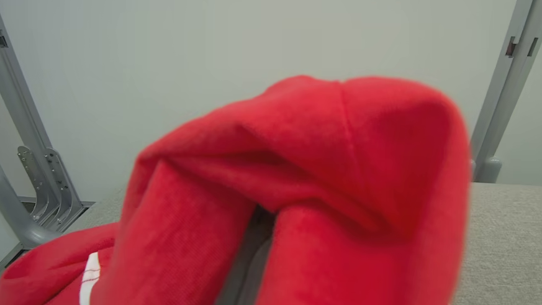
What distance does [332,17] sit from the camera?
1.562 ft

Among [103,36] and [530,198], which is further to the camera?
[103,36]

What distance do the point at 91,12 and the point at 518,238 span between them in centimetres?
60.0

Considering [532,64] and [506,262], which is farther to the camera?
[532,64]

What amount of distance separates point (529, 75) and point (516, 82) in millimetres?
23

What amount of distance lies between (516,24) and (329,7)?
1.050 feet

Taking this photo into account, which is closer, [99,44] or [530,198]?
[530,198]

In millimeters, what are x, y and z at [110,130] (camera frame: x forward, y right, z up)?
(560, -293, 39)

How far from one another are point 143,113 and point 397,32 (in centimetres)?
45.2

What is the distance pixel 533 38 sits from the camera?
0.492 m

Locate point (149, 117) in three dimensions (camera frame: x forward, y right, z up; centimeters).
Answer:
(54.6, -21.6, 6.2)

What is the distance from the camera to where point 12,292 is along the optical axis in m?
0.164

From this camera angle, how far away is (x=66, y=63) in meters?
0.498

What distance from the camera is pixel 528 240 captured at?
0.249 meters

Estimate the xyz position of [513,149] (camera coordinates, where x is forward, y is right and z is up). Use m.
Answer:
(0.596, 0.497, 0.007)

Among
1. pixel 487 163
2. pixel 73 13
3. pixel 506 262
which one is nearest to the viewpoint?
pixel 506 262

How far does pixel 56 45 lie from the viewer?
1.582 ft

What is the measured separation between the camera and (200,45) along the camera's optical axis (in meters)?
0.487

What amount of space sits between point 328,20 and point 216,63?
0.623 ft

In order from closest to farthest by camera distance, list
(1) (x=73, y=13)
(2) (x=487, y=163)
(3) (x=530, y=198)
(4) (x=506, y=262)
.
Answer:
1. (4) (x=506, y=262)
2. (3) (x=530, y=198)
3. (1) (x=73, y=13)
4. (2) (x=487, y=163)

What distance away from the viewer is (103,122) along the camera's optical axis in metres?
0.551

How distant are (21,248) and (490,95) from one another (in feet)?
3.191

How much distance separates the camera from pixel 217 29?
477 mm
